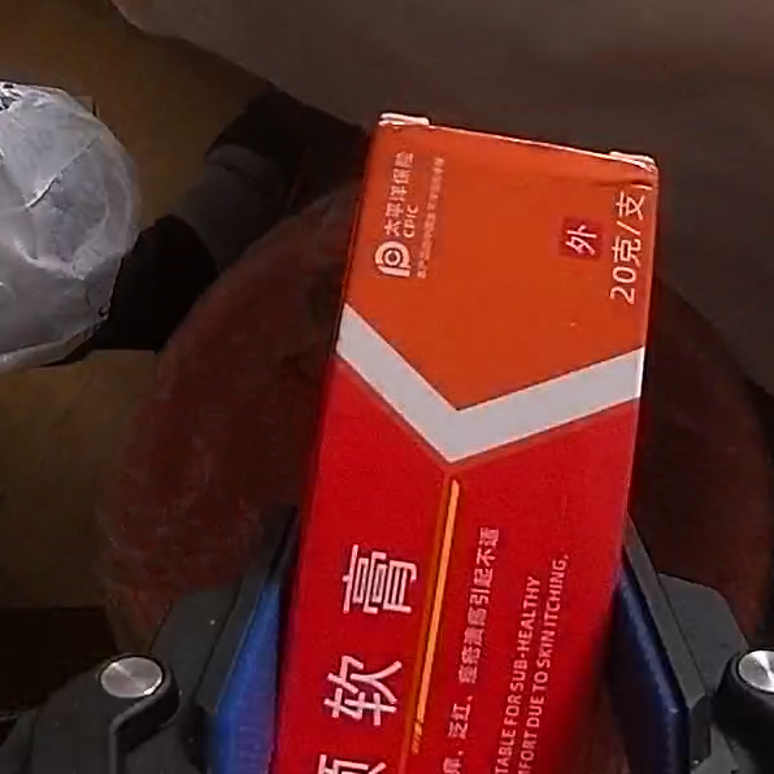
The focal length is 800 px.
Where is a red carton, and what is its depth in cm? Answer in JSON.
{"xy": [448, 618], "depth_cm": 9.4}
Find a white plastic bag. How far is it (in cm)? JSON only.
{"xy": [8, 179], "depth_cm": 14.7}
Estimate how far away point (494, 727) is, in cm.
9.1
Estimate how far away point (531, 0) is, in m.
0.176
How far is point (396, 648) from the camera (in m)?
0.093
